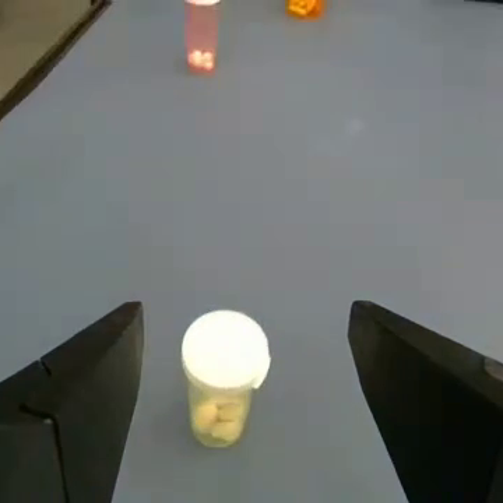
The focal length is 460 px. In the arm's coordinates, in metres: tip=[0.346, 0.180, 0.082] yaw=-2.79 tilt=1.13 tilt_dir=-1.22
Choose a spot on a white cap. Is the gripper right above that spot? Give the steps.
White cap: at (225, 369)
Spot straight below the gripper: (251, 389)
Gap right in the image ~ -0.007 m
Gap up in the image ~ 0.005 m
Image right, in the arm's axes = (cos(yaw), sin(yaw)) = (cos(-2.79), sin(-2.79)) = (-0.939, -0.344)
Image up, in the arm's axes = (-sin(yaw), cos(yaw)) = (0.344, -0.939)
Move = gap right * image right + gap up * image up = -0.007 * (-0.939, -0.344) + 0.005 * (0.344, -0.939) = (0.008, -0.002) m
New position = tip + move = (0.346, 0.180) + (0.008, -0.002) = (0.354, 0.178) m
Length of the move = sqrt(0.008**2 + (-0.002)**2) = 0.008 m
Lined up (within 0.02 m)? 0.008 < 0.02, so yes
